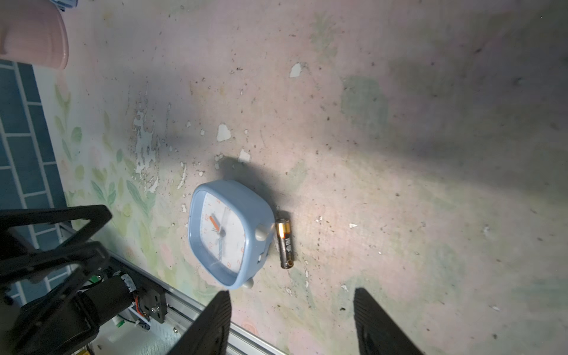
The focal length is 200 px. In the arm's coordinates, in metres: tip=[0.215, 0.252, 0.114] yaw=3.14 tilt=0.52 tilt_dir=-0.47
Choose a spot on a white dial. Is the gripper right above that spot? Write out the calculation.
White dial: at (222, 231)
Going straight down, the gripper lands at: (338, 217)
Error right in the image ~ -0.116 m
Error up in the image ~ -0.026 m
Image right, in the arm's axes = (cos(yaw), sin(yaw)) = (cos(3.14), sin(3.14)) = (-1.000, 0.002)
Image up, in the arm's axes = (-sin(yaw), cos(yaw)) = (-0.002, -1.000)
Move = error right * image right + error up * image up = -0.116 * (-1.000, 0.002) + (-0.026) * (-0.002, -1.000) = (0.116, 0.026) m
New position = tip + move = (0.215, 0.252) + (0.116, 0.026) = (0.331, 0.278) m
Length of the move = sqrt(0.116**2 + 0.026**2) = 0.119 m
Lined up (within 0.02 m)? 0.119 >= 0.02, so no
